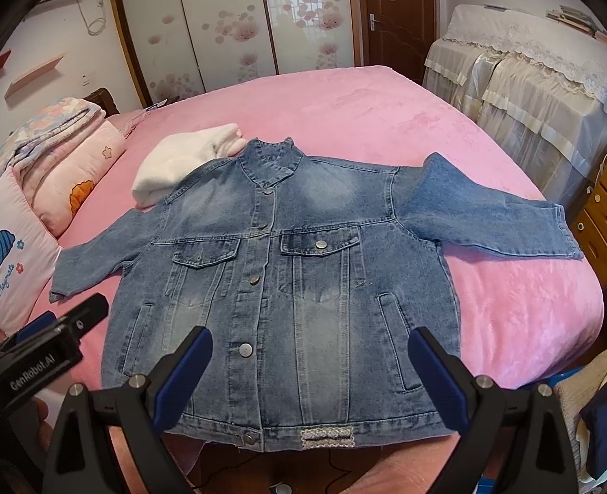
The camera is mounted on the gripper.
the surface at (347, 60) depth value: 1759 millimeters
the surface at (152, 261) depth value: 409 millimeters
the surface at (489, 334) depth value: 260 millimeters
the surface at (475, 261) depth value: 327 millimeters
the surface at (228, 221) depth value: 448 millimeters
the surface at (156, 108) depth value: 1612 millimeters
